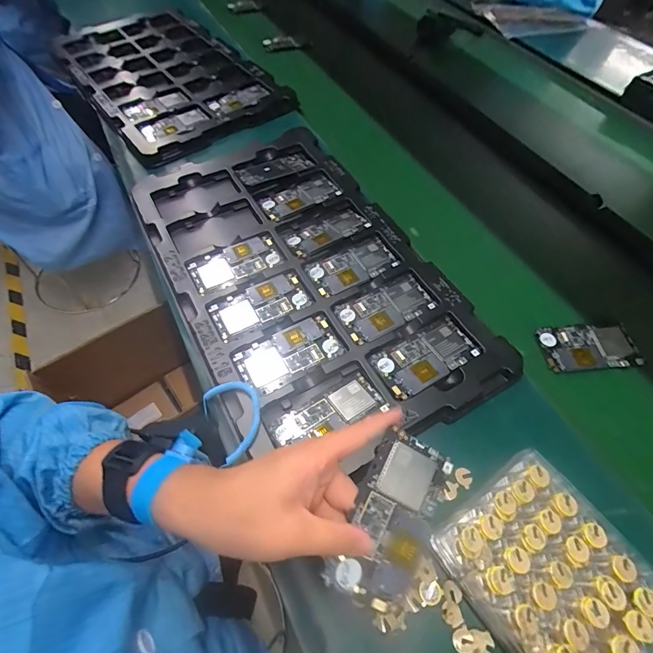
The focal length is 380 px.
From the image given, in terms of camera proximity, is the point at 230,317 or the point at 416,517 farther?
the point at 230,317

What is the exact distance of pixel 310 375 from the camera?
0.452 metres

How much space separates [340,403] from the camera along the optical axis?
43.5 cm

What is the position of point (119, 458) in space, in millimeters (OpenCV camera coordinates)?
(-163, 103, 298)

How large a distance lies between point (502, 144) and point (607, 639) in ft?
3.139

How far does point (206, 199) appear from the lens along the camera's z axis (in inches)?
24.30

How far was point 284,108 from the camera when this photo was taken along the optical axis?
0.743 metres

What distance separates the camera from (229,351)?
461 mm

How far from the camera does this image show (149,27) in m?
0.911

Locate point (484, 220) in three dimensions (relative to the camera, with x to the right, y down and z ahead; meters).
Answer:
(0.425, -0.287, 1.024)

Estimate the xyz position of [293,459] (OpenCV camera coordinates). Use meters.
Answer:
(-0.024, 0.097, 0.276)

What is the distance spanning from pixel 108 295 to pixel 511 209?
1342mm

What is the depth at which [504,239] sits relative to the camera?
3.331 feet

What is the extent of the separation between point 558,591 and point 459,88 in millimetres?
971

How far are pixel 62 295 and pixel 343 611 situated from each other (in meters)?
1.435

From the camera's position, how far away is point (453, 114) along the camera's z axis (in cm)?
93.1

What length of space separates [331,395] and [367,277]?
17.9 cm

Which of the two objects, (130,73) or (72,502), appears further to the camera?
(130,73)

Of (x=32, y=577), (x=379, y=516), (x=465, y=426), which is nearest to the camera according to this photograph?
(x=32, y=577)

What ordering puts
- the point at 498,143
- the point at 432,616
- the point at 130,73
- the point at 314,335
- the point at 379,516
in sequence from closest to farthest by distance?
the point at 379,516, the point at 432,616, the point at 314,335, the point at 130,73, the point at 498,143

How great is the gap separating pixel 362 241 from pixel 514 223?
644mm

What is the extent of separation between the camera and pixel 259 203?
1.970 feet

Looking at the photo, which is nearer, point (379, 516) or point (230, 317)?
point (379, 516)
